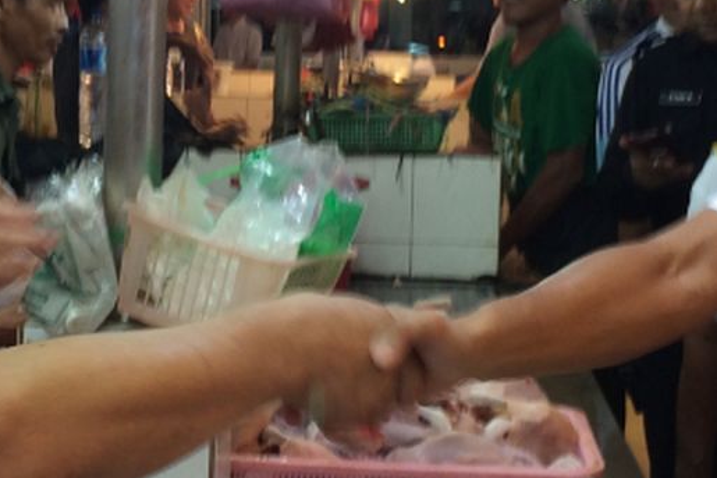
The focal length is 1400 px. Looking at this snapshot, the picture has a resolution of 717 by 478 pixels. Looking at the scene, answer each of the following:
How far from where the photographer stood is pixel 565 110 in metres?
4.38

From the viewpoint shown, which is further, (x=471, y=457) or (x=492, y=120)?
(x=492, y=120)

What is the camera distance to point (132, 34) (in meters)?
2.01

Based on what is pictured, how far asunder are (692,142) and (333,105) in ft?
3.29

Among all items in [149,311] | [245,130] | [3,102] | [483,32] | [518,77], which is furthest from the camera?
[483,32]

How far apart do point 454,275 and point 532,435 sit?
1720 millimetres

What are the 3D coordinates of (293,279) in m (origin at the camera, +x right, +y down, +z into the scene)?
(-0.10, 0.06, 2.10)

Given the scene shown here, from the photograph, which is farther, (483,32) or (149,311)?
(483,32)

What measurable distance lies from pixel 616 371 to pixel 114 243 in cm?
261

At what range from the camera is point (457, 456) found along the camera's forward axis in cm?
207

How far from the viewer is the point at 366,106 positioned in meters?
4.04

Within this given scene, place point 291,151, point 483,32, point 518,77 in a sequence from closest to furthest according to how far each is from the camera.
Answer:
point 291,151 → point 518,77 → point 483,32

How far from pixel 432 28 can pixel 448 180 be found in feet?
41.6

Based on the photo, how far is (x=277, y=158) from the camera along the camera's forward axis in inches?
104

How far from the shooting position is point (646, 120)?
12.9 ft

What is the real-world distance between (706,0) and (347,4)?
108cm

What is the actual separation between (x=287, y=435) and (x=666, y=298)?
67 centimetres

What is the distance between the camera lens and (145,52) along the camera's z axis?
2020 mm

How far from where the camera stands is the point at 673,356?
3.98 meters

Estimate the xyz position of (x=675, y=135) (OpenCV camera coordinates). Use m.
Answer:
(0.83, -0.27, 3.80)

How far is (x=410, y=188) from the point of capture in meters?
3.88

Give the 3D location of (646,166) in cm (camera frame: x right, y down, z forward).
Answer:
(76, -19, 381)

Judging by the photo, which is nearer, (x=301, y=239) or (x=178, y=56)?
(x=301, y=239)
